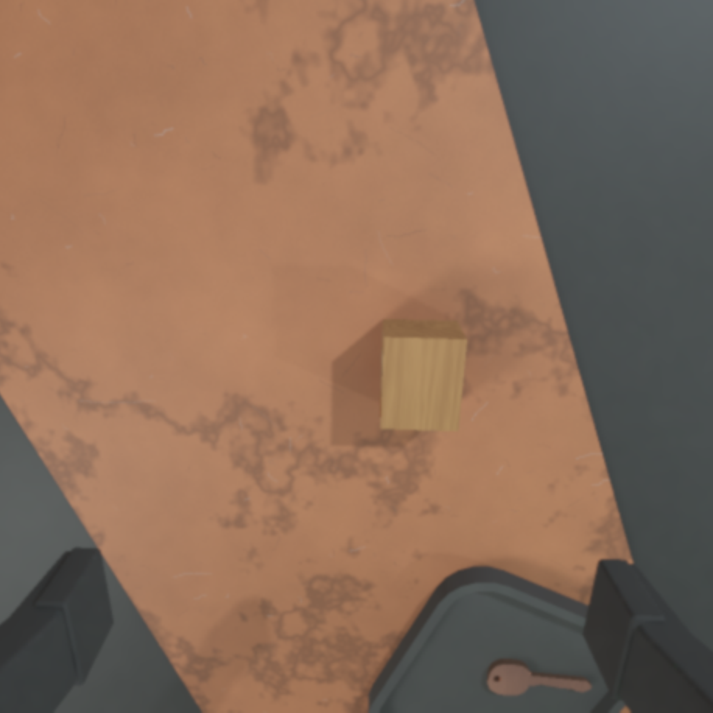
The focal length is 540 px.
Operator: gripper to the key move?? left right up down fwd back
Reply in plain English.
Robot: About 8.6 cm to the right, 15.2 cm down and 10.0 cm forward.
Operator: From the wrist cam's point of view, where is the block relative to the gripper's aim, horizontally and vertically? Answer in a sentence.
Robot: Shift it 2.7 cm to the right and 1.6 cm up.
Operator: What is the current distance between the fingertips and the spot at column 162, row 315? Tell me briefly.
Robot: Around 14.2 cm, I'd say.
